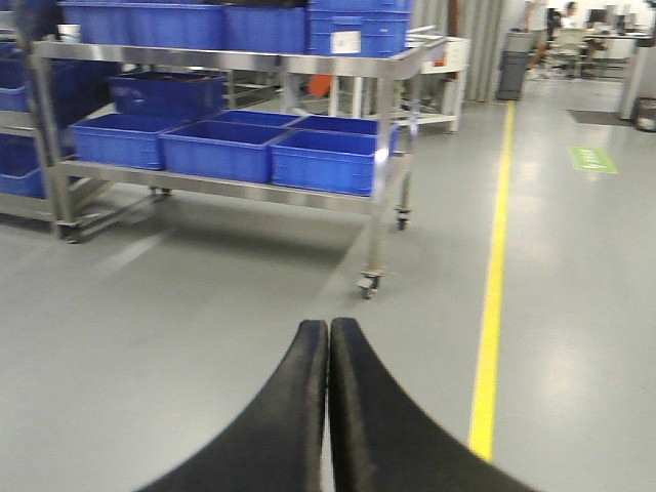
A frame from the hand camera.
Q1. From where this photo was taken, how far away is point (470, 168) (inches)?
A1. roughly 145.4 in

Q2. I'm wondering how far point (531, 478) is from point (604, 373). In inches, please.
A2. roughly 22.0 in

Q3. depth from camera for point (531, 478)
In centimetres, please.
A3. roughly 122.9 cm

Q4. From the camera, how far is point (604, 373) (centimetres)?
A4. roughly 160.6 cm

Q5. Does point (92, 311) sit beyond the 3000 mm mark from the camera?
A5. nope

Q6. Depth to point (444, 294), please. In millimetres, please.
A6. roughly 2030 mm

